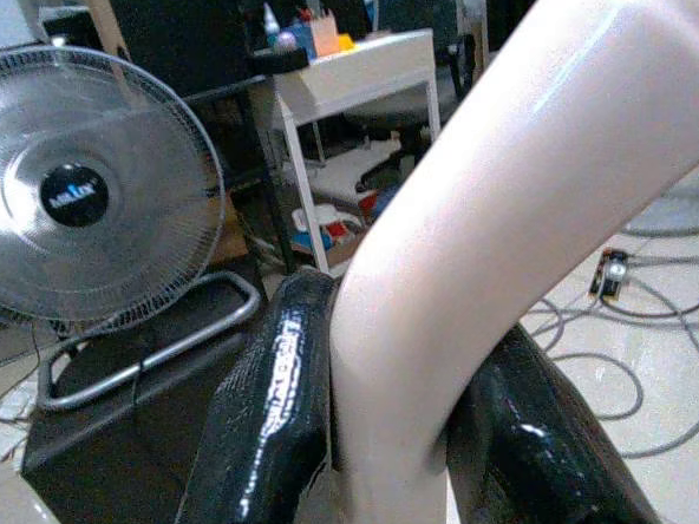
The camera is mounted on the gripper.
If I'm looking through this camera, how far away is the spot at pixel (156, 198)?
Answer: 763 millimeters
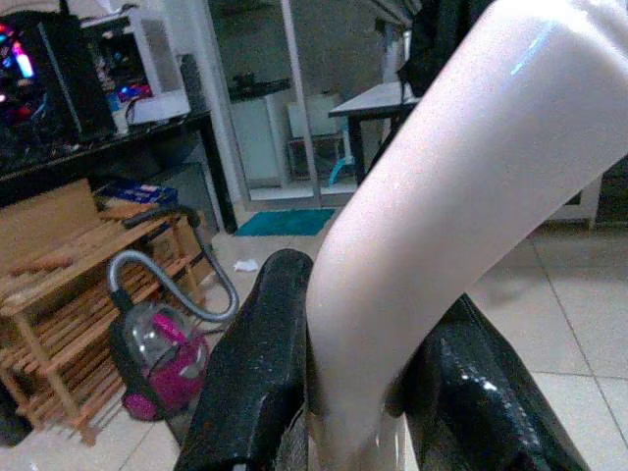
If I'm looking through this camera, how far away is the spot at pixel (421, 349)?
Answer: 64 millimeters
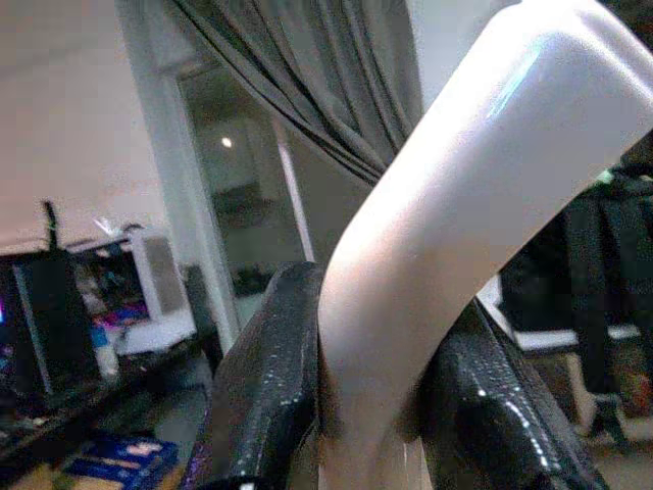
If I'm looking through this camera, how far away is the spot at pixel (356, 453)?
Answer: 70 millimeters
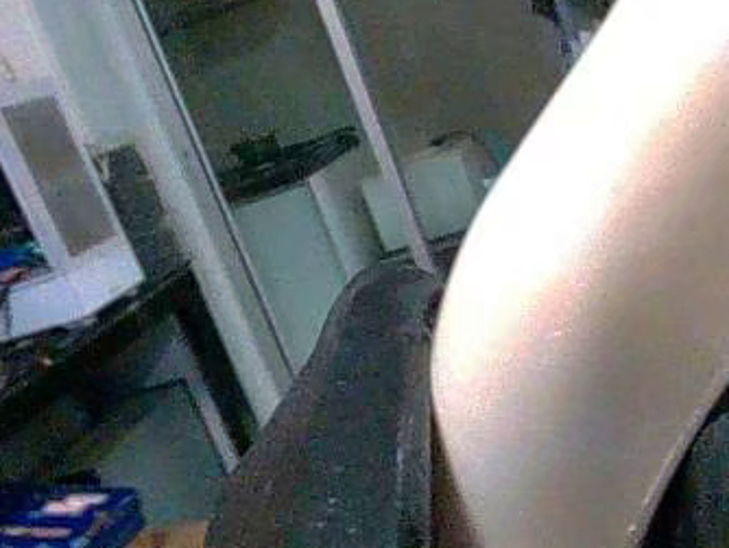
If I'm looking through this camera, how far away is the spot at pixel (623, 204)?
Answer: 59 millimeters
